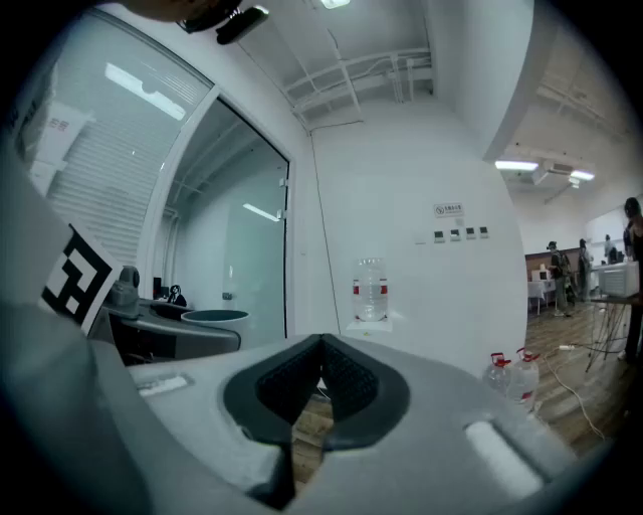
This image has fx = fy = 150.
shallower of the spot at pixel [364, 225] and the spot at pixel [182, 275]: The spot at pixel [364, 225]
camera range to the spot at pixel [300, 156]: 153 centimeters
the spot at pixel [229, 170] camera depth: 211 centimeters
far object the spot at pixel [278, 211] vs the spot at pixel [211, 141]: The spot at pixel [211, 141]
